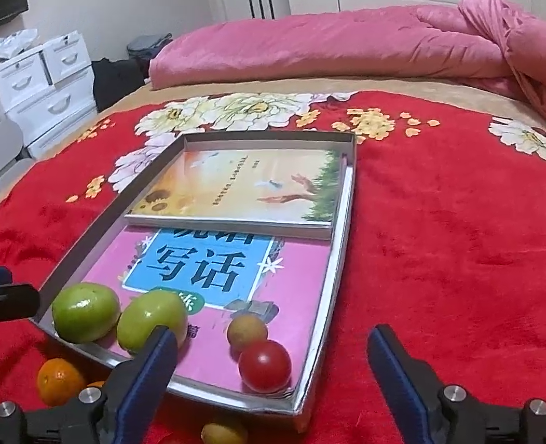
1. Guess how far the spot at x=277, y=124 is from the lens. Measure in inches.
roughly 17.1 inches
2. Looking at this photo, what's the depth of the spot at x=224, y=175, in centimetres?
roughly 34.4 centimetres
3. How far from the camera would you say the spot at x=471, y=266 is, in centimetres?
roughly 20.4 centimetres
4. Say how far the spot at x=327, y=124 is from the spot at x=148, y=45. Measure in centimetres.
roughly 210.5 centimetres
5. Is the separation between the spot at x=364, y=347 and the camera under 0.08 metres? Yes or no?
no
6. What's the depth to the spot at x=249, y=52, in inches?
roughly 27.5 inches
